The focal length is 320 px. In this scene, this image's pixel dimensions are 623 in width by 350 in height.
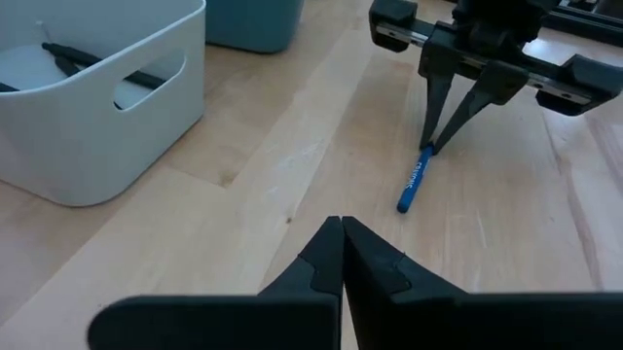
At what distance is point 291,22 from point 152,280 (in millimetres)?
261

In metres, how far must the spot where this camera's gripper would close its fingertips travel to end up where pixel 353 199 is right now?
0.100

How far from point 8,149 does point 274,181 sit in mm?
131

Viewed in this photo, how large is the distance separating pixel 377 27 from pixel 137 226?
0.231 metres

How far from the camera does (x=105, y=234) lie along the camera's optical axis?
166mm

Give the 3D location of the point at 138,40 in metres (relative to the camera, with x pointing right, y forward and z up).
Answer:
(-0.131, 0.234, 0.104)

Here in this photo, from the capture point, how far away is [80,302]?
0.143 metres

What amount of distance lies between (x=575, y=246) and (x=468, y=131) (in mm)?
119

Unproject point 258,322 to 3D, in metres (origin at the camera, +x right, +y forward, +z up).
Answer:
(-0.006, 0.036, -0.016)

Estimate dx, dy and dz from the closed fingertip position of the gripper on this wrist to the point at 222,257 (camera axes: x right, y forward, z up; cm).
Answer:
(-5.9, 5.8, -2.3)

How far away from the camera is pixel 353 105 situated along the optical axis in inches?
11.14

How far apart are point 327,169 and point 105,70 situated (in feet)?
0.456

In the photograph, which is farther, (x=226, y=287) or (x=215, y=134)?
(x=215, y=134)

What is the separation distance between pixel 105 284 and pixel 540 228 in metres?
0.264

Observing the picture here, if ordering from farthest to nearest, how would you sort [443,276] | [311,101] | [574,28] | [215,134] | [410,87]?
[574,28] → [410,87] → [311,101] → [215,134] → [443,276]

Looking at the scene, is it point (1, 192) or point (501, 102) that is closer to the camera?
point (1, 192)

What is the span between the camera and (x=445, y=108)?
0.302m

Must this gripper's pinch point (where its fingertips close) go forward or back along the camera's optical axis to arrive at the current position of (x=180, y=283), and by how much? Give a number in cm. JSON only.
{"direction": "forward", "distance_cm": 4.6}

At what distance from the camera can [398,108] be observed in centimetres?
28.9

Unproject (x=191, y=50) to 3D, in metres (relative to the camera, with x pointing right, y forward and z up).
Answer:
(-0.075, 0.192, 0.079)

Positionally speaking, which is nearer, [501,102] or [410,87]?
[501,102]

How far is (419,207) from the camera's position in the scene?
0.695 feet

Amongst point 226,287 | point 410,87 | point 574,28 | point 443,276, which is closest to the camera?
point 226,287

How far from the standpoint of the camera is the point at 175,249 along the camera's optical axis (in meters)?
0.167

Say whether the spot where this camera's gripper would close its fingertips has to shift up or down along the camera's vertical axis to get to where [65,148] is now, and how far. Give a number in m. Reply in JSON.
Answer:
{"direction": "up", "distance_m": 0.033}

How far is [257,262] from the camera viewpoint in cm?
16.8

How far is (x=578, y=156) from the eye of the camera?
0.279m
